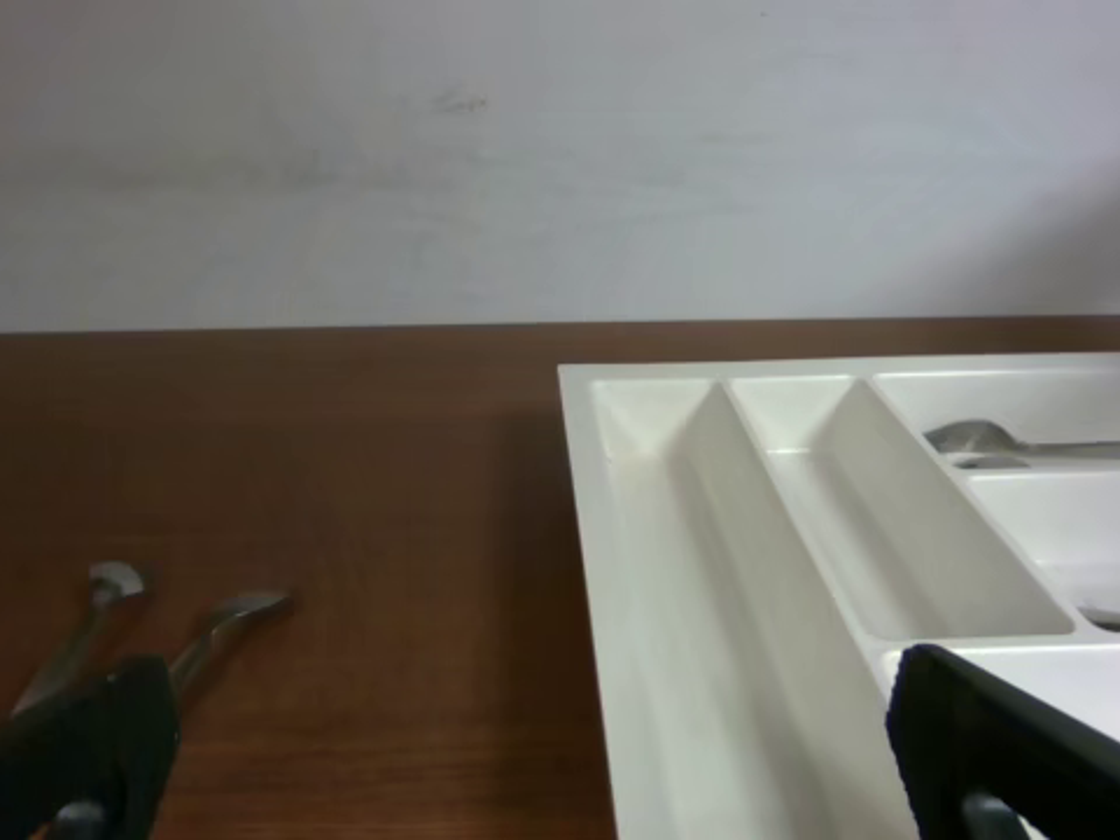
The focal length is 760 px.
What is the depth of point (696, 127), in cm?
55.5
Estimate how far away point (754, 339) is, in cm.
59.1
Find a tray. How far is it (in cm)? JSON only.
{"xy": [799, 544], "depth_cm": 31.0}
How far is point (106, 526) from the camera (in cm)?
39.7
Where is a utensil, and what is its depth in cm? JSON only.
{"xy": [120, 582], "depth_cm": 35.3}
